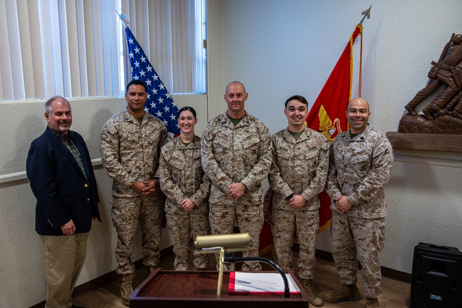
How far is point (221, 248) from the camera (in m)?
1.269
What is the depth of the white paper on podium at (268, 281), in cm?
142.4
